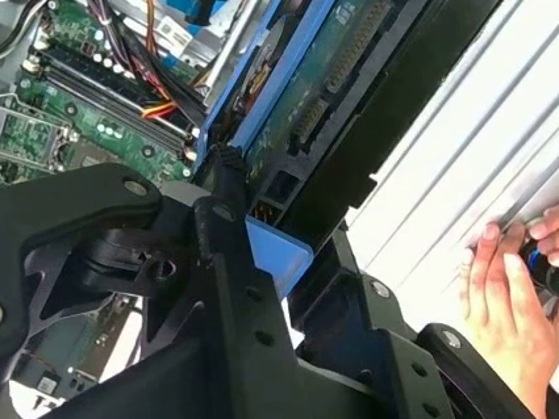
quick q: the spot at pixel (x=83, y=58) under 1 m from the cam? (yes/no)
yes
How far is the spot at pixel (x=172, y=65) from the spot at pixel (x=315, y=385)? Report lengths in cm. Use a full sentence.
Measured point to point, the spot at pixel (x=172, y=65) and the spot at pixel (x=315, y=385) are 33.7 cm apart.
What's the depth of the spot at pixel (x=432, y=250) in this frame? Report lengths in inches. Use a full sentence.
In camera coordinates, the spot at pixel (x=432, y=250) has a depth of 20.3 in.
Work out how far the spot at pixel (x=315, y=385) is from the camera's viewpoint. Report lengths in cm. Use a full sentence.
The spot at pixel (x=315, y=385) lies at roughly 8.5 cm from the camera.
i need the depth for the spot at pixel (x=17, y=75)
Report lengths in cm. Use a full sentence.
From the viewpoint of this photo, the spot at pixel (x=17, y=75) is 43.6 cm away.
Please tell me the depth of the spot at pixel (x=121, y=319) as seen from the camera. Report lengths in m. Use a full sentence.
In this image, the depth of the spot at pixel (x=121, y=319) is roughly 0.505 m.
